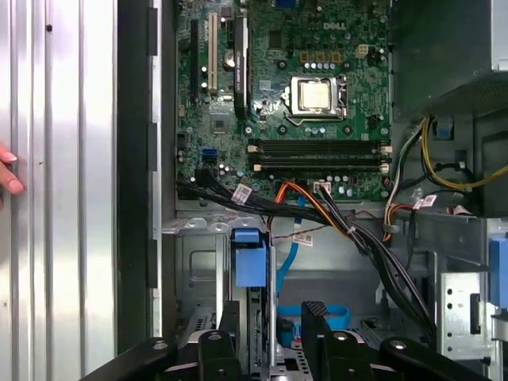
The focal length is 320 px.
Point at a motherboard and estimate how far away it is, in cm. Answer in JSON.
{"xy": [284, 101], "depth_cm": 36.1}
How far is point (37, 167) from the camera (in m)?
0.372
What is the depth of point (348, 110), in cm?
36.2
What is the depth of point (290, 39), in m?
0.362
